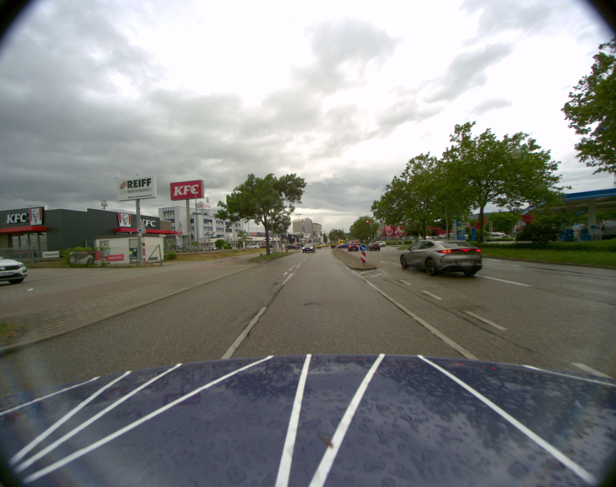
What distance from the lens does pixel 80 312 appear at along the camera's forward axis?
5.43 meters

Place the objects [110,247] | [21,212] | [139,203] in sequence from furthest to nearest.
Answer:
1. [21,212]
2. [110,247]
3. [139,203]

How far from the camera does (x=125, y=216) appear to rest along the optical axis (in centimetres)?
2947

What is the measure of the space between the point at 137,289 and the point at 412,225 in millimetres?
69715

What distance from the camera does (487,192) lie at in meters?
20.0

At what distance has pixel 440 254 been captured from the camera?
28.6ft

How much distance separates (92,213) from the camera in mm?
25754

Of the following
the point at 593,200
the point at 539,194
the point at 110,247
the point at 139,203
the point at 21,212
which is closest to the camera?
the point at 139,203

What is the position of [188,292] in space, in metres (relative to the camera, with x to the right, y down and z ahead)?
(-4.36, 1.67, 7.79)

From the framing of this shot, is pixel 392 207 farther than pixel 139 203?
Yes

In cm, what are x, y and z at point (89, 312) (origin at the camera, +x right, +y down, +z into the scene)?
(-562, 169, 554)

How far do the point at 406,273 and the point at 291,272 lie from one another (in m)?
6.37

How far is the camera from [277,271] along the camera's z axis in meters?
13.4

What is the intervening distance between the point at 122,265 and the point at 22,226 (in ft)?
54.3

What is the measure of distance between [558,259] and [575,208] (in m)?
29.8

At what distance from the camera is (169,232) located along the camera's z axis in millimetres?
35674

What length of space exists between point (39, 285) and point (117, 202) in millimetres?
7907

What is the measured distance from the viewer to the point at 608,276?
29.5 ft

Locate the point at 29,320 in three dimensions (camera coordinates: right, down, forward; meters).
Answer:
(-6.21, 1.66, 4.81)

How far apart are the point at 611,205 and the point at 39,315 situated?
5302 cm

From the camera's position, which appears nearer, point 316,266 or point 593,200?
point 316,266

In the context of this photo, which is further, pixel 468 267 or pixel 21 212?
pixel 21 212

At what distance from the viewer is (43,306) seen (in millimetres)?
6031
